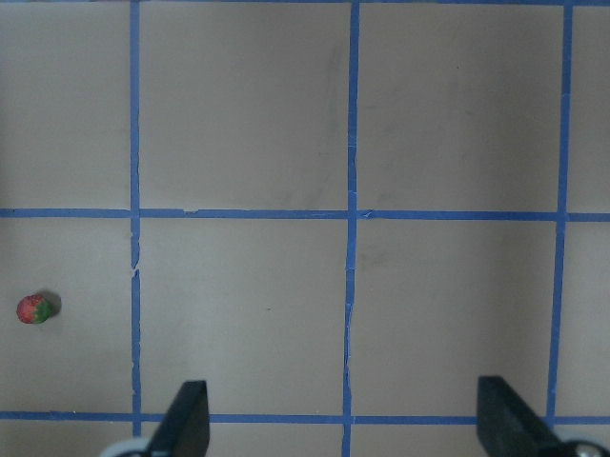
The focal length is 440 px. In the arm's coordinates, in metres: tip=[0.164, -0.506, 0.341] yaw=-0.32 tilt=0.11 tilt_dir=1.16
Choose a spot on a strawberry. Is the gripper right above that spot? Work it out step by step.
Strawberry: at (34, 308)
Where the gripper would land: (317, 281)
Gap right in the picture: about -0.309 m
Gap up in the picture: about -0.021 m
Picture right, in the arm's axes = (cos(yaw), sin(yaw)) = (cos(-0.32), sin(-0.32)) = (0.949, -0.315)
Picture up, in the arm's axes = (-sin(yaw), cos(yaw)) = (0.315, 0.949)
Move = gap right * picture right + gap up * picture up = -0.309 * (0.949, -0.315) + (-0.021) * (0.315, 0.949) = (-0.300, 0.077) m
Target = tip + move = (0.164, -0.506) + (-0.300, 0.077) = (-0.136, -0.429) m
Length of the move = sqrt((-0.300)^2 + 0.077^2) = 0.310 m
Lined up (within 0.02 m)? 0.310 >= 0.02, so no
